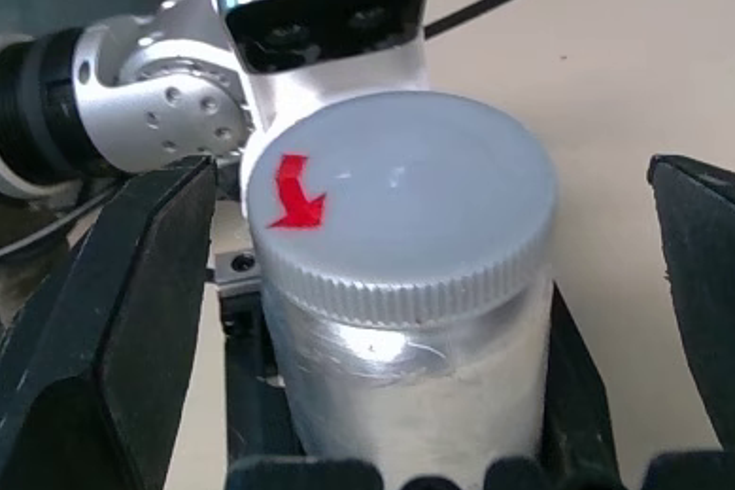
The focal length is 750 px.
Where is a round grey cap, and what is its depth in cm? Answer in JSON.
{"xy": [399, 207], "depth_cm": 12.0}
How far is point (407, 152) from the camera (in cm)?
13.1
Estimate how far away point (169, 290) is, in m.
0.099
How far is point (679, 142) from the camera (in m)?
0.443
